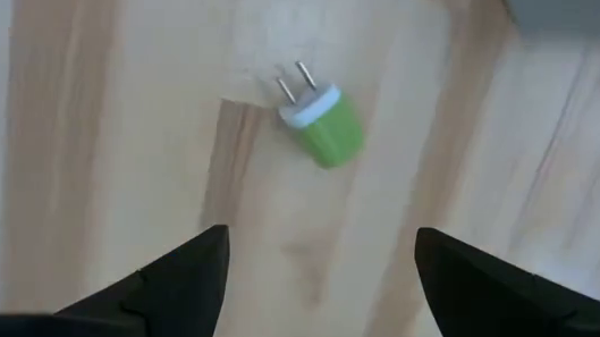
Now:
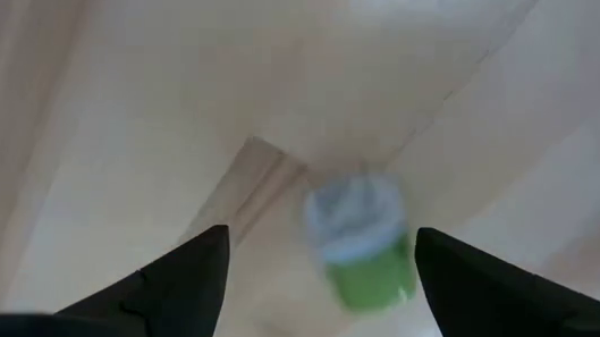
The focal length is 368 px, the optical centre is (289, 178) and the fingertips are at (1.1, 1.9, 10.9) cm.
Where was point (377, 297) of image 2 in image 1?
[354, 137]
